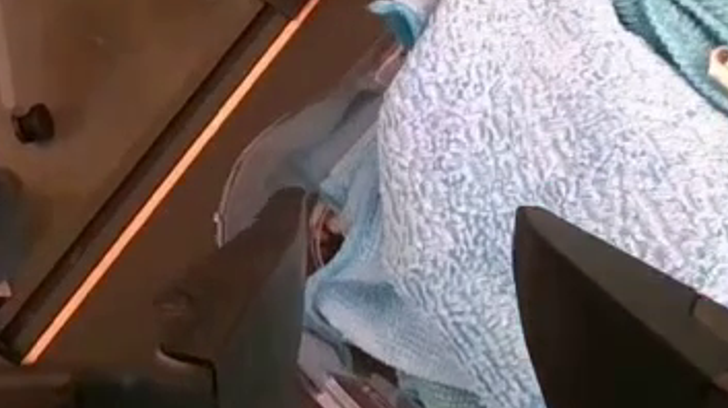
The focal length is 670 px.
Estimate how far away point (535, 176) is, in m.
0.143
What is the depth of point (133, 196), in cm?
26.3
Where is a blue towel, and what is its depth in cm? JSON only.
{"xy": [541, 114], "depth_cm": 14.8}
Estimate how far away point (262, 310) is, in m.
0.072
